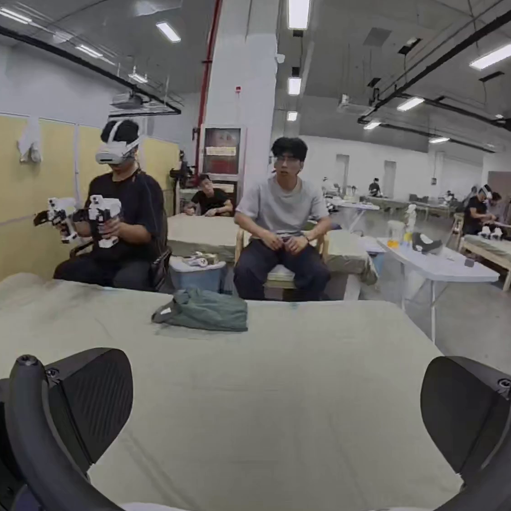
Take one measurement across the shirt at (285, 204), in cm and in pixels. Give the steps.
Real span ≈ 44.4 cm
Endpoints: (248, 187), (312, 217)
Span in pixels = √((312 - 248)² + (217 - 187)²) = 71 px
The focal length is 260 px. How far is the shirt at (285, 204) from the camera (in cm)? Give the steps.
Depth = focal length × real span / span in pixels = 260 × 44.4 / 71 = 162.6 cm
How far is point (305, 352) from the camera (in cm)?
74.1
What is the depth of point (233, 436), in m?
0.432
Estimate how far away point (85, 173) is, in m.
1.744
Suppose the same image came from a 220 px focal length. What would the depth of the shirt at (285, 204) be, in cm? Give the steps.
Depth = focal length × real span / span in pixels = 220 × 44.4 / 71 = 137.6 cm
